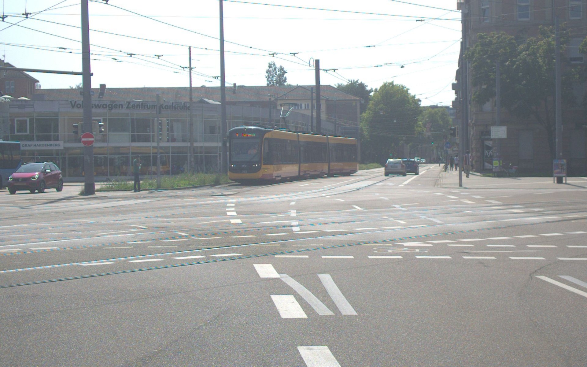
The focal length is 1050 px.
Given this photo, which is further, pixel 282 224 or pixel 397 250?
pixel 282 224

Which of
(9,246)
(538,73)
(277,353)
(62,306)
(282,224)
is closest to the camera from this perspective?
(277,353)

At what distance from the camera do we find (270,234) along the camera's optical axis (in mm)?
20073

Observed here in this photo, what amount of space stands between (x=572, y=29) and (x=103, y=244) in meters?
63.1

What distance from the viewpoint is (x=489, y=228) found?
68.2 ft

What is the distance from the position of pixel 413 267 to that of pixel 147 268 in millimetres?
3587

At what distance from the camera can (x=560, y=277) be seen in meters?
13.5

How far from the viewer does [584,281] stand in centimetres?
1308

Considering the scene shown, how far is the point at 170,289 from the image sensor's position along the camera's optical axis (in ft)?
39.2

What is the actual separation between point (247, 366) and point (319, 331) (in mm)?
1653

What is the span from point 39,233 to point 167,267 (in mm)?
7805

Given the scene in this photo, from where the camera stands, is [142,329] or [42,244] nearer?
[142,329]

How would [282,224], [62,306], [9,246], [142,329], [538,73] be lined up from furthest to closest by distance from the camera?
[538,73]
[282,224]
[9,246]
[62,306]
[142,329]

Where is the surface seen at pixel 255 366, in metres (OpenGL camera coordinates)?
(-0.27, -1.39, -7.86)

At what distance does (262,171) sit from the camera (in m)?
60.5

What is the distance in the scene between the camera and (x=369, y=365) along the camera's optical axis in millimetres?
7929

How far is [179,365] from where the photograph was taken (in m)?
7.82

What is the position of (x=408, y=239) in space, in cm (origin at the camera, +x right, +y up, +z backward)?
(203, -104, -1816)

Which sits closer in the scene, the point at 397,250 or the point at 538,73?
the point at 397,250

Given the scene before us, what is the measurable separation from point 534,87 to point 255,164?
2371 centimetres

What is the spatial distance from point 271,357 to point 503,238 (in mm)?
10869

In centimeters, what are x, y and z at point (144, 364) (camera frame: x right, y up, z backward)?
(-111, -138, -788)

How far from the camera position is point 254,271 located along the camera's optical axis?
534 inches
